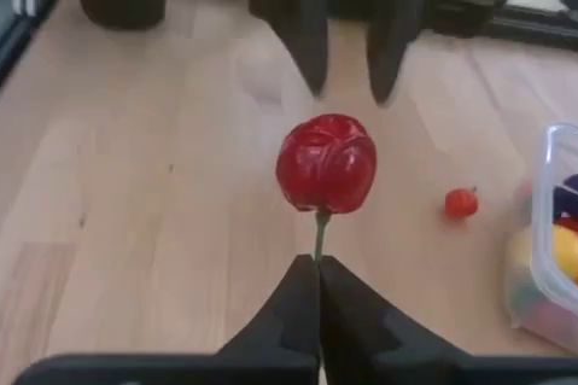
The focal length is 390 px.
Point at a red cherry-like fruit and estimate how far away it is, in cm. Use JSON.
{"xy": [326, 162], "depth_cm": 9.6}
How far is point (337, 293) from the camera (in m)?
0.08
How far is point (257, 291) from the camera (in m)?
0.25
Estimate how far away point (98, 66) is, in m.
0.36
